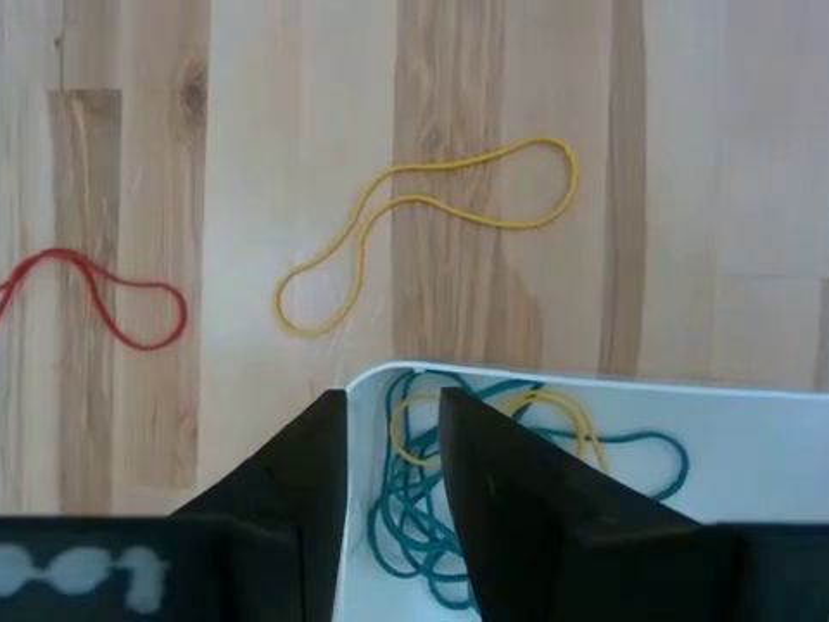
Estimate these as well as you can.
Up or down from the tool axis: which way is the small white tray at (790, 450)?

down

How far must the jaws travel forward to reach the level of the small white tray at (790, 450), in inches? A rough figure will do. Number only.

4

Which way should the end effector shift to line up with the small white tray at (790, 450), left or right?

right

